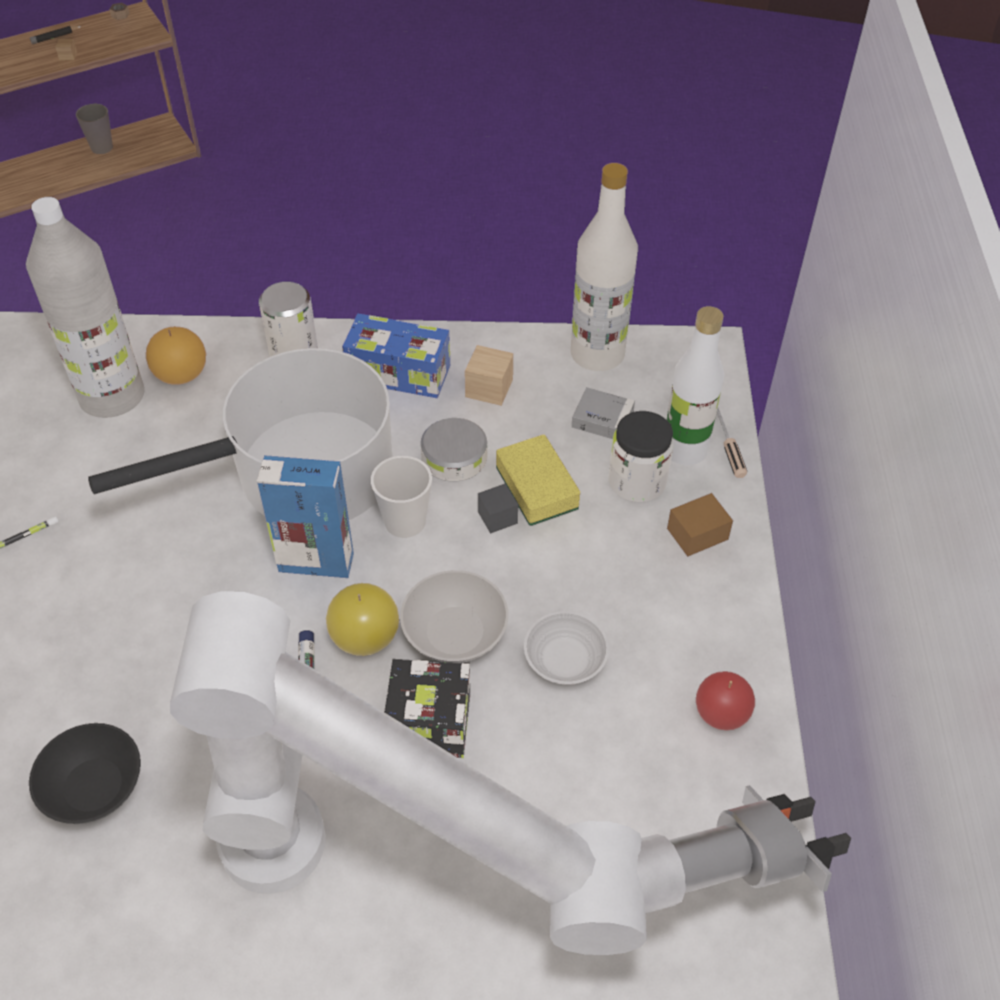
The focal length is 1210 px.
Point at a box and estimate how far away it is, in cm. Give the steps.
Position in the image: (402, 353)
Opposite edges: (342, 345), (450, 365)
Span in pixels = √((450 - 342)² + (365 - 345)²) = 110 px
Real span ≈ 14.7 cm
Depth = focal length · real span / span in pixels = 1210 · 14.7 / 110 = 161.7 cm
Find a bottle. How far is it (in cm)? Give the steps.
Position in the image: (83, 314)
Opposite edges: (47, 319), (114, 293)
Span in pixels = √((114 - 47)² + (319 - 293)²) = 72 px
Real span ≈ 8.5 cm
Depth = focal length · real span / span in pixels = 1210 · 8.5 / 72 = 142.8 cm
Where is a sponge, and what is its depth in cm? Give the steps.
Position in the image: (537, 479)
Opposite edges: (512, 494), (563, 464)
Span in pixels = √((563 - 512)² + (494 - 464)²) = 59 px
Real span ≈ 7.5 cm
Depth = focal length · real span / span in pixels = 1210 · 7.5 / 59 = 153.8 cm
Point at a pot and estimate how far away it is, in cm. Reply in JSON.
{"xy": [291, 422], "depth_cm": 159.9}
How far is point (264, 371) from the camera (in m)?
1.523
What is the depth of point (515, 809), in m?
1.008
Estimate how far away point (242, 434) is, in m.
1.537
